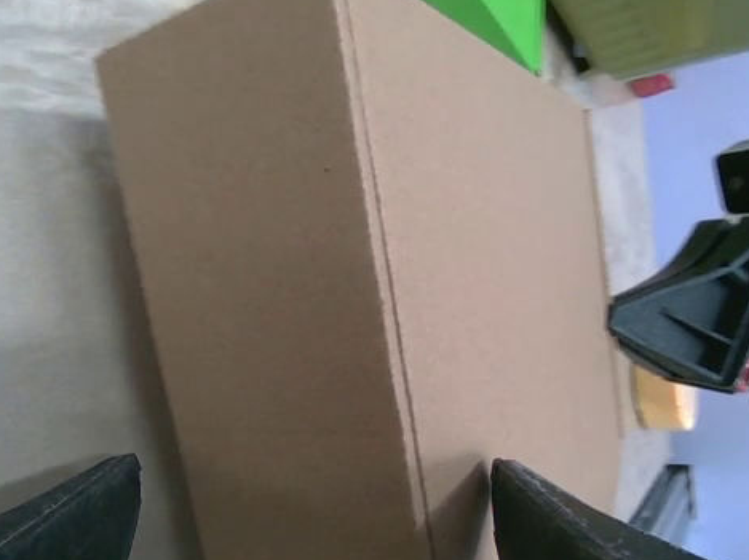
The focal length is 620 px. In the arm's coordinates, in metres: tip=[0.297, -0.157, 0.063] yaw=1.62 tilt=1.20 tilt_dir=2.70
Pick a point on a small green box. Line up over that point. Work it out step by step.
Small green box: at (502, 11)
Spot straight below the gripper: (312, 471)
Offset right in the picture ≈ 0.176 m
Offset up in the picture ≈ 0.234 m
Picture right, in the arm's axes = (cos(yaw), sin(yaw)) = (cos(1.62), sin(1.62)) = (-0.049, 0.999)
Picture up, in the arm's axes = (-sin(yaw), cos(yaw)) = (-0.999, -0.049)
Move = offset right · picture right + offset up · picture up = 0.176 · (-0.049, 0.999) + 0.234 · (-0.999, -0.049) = (-0.242, 0.164) m
Target = tip + move = (0.297, -0.157) + (-0.242, 0.164) = (0.055, 0.007) m
Distance to move = √((-0.242)² + 0.164²) = 0.292 m
Already lined up (within 0.02 m)? 0.292 ≥ 0.02, so no
